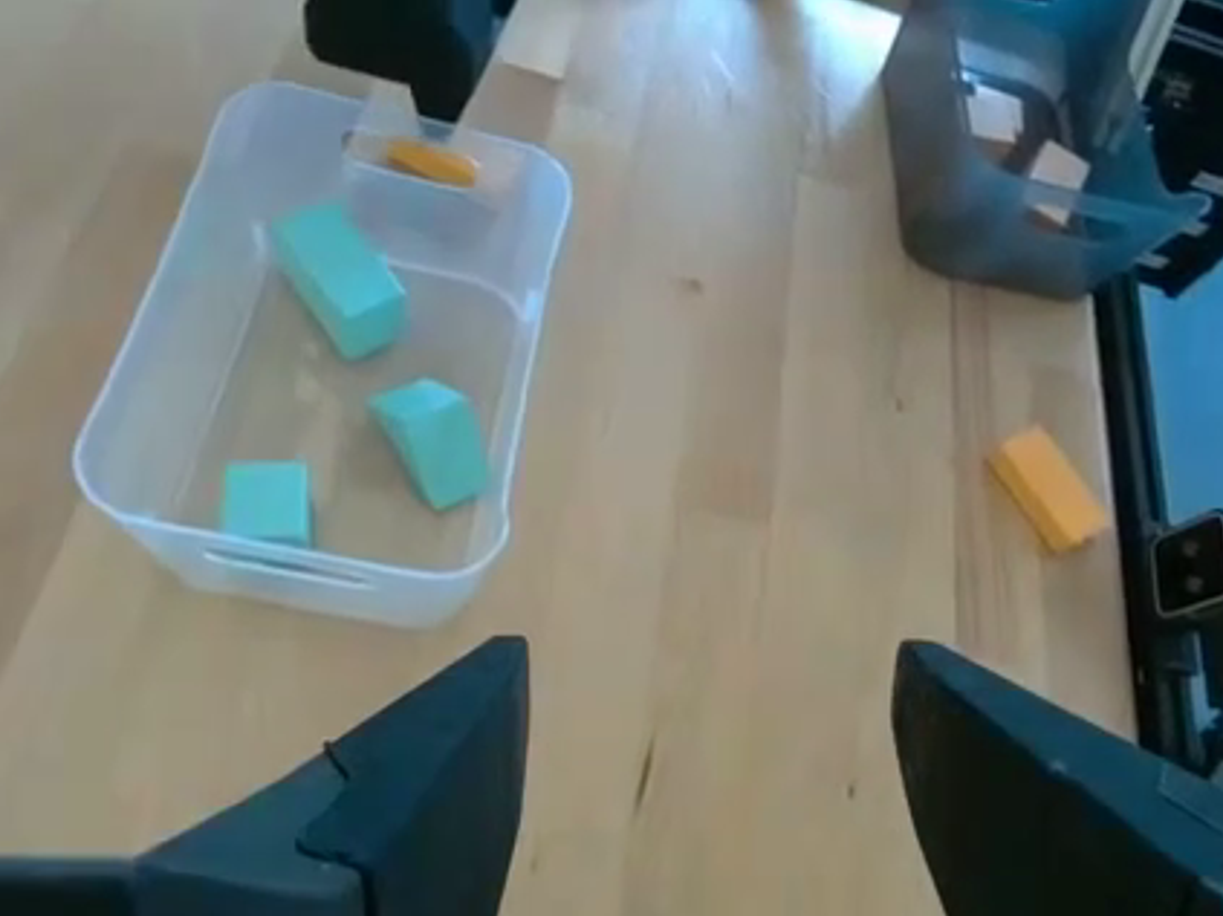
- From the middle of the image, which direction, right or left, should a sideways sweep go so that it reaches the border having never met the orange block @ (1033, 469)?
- Left
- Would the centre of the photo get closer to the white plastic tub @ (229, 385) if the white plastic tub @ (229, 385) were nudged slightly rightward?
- Yes
